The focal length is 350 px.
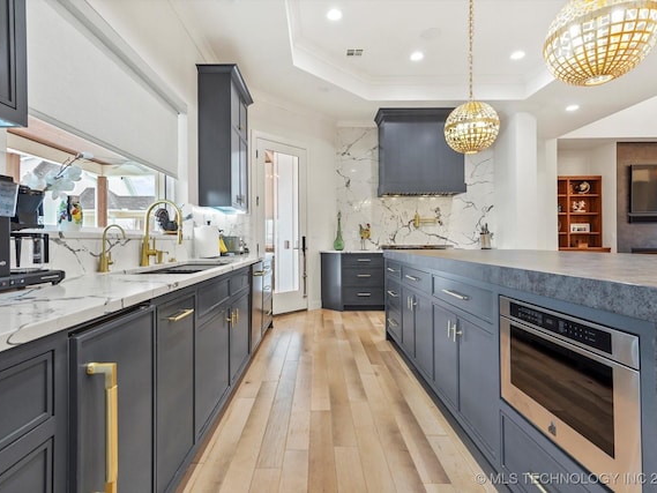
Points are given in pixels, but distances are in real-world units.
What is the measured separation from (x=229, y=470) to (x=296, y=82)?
13.6 feet

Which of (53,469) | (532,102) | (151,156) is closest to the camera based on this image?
(53,469)

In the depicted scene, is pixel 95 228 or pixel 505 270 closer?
pixel 505 270

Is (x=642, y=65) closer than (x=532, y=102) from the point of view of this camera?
Yes

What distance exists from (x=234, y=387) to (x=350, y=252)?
3.07 metres

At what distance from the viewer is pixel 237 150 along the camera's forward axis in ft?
12.0

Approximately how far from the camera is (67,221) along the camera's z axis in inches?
62.8

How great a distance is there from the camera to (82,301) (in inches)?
34.9

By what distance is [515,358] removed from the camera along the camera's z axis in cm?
130

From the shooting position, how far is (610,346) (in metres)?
0.87

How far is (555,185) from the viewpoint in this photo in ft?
22.2

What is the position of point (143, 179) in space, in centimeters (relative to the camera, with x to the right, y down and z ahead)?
(-145, -52, 269)

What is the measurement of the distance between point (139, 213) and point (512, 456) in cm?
260

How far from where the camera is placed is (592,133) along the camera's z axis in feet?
22.4

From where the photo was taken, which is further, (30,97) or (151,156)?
(151,156)

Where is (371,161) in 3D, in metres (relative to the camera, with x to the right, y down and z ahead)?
(0.69, -1.40, 5.79)

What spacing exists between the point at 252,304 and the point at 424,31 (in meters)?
3.38

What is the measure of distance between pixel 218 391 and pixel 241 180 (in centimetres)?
246

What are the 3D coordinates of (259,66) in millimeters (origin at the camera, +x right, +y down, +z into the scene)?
(-796, -2058, 3988)

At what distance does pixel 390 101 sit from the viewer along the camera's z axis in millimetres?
4992

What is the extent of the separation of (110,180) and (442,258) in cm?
220

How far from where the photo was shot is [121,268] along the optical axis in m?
1.98

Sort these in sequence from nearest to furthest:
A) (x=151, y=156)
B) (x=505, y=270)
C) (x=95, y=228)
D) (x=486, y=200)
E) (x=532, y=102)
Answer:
(x=505, y=270), (x=95, y=228), (x=151, y=156), (x=532, y=102), (x=486, y=200)
